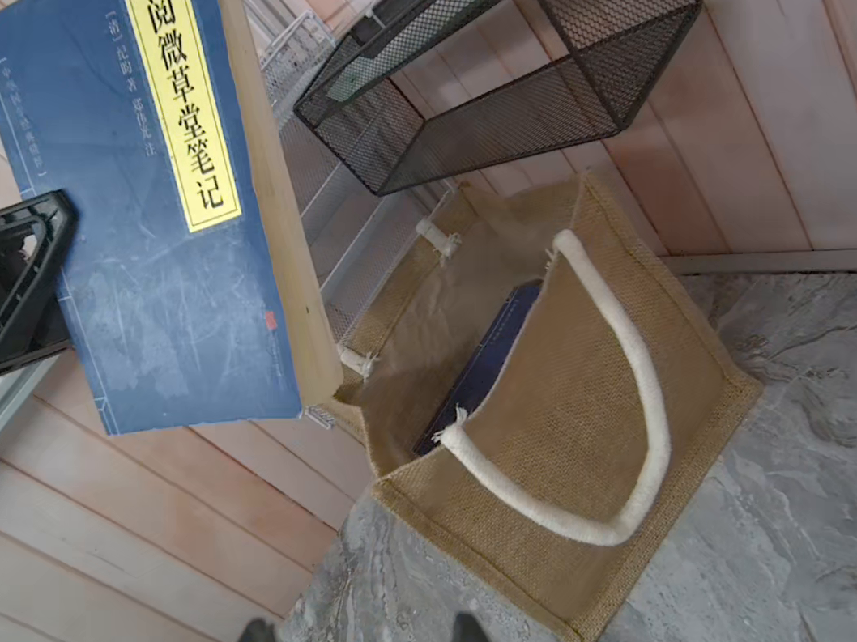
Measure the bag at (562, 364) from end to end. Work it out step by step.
True span ≈ 24.5 cm
Edges: (430, 540), (648, 251)
Span in pixels = √((648 − 430)² + (540 − 251)²) = 362 px
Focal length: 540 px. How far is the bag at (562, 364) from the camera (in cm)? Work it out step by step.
Depth = focal length × true span / span in pixels = 540 × 24.5 / 362 = 36.5 cm
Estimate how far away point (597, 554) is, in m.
0.42
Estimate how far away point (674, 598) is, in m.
0.41
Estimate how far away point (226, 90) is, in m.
0.20
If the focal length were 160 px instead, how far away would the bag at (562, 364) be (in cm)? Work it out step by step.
Depth = focal length × true span / span in pixels = 160 × 24.5 / 362 = 10.8 cm
